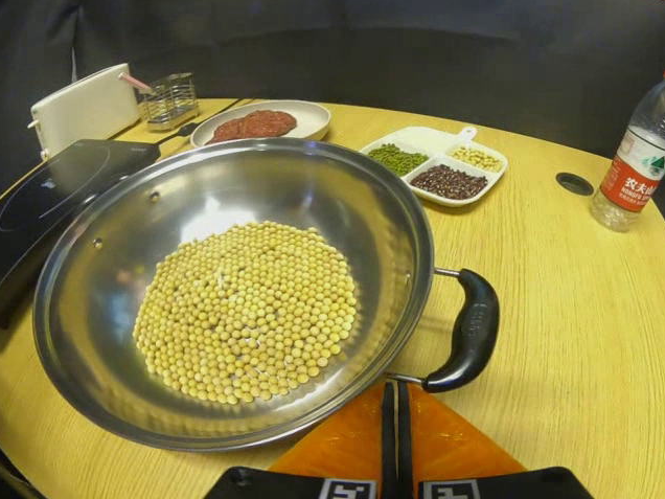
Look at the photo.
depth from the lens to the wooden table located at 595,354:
0.18 metres
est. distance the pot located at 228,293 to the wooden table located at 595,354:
0.29 metres
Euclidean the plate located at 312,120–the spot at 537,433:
0.53 metres
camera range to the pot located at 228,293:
0.24 metres
